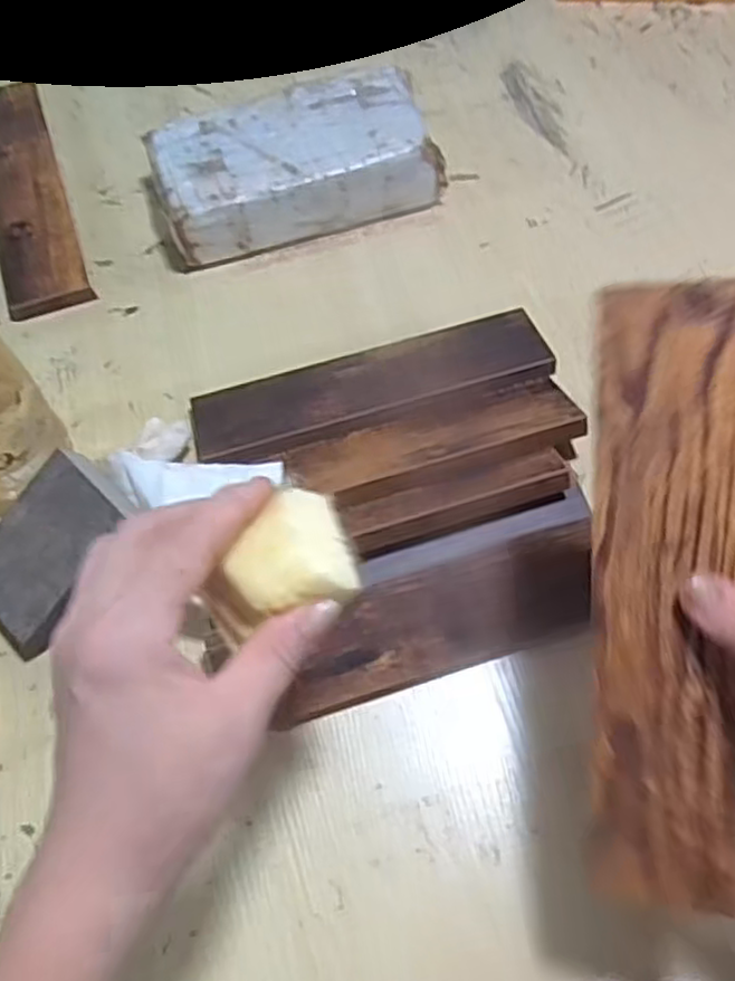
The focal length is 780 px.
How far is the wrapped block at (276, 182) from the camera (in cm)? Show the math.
Opposite edges: (152, 203), (427, 130)
Real size ≈ 22.1 cm
Size in pixels = sqrt((427 - 152)^2 + (203 - 130)^2) = 285 px
Distance = focal length * real size / size in pixels = 780 * 22.1 / 285 = 60.5 cm
